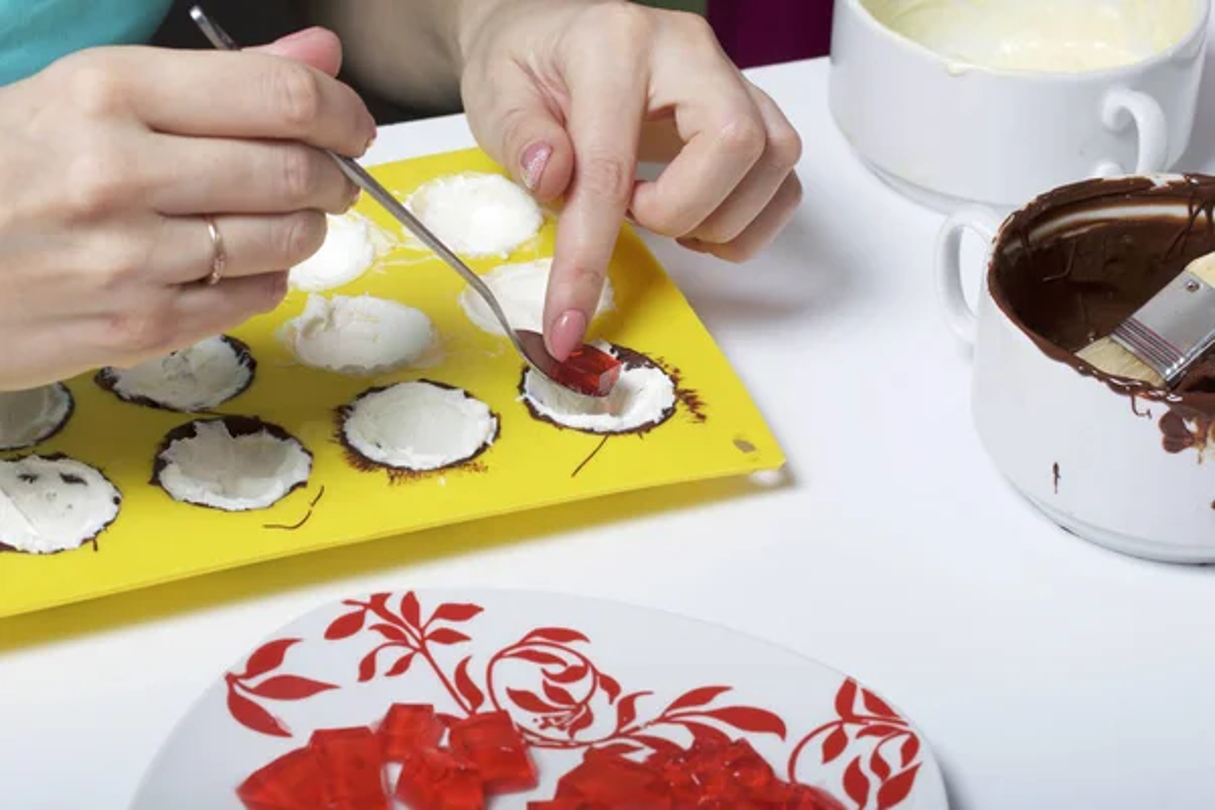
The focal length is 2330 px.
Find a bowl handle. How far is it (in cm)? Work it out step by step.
Location: (954, 268)
Opposite edges: (958, 337), (966, 209)
Size in pixels = √((966 − 958)² + (337 − 209)²) = 128 px
Real size ≈ 3.2 cm
Depth = focal length × real size / size in pixels = 2330 × 3.2 / 128 = 58.2 cm
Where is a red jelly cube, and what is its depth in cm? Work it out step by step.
Location: (495, 752)
Opposite edges: (464, 719), (529, 788)
Size in pixels = √((529 − 464)² + (788 − 719)²) = 95 px
Real size ≈ 2.0 cm
Depth = focal length × real size / size in pixels = 2330 × 2.0 / 95 = 49.1 cm
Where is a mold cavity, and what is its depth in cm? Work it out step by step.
Location: (612, 410)
Opposite edges: (525, 403), (677, 391)
Size in pixels = √((677 − 525)² + (403 − 391)²) = 152 px
Real size ≈ 3.7 cm
Depth = focal length × real size / size in pixels = 2330 × 3.7 / 152 = 56.7 cm
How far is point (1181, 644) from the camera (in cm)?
52.2
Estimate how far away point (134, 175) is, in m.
0.50
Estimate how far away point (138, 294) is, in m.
0.52
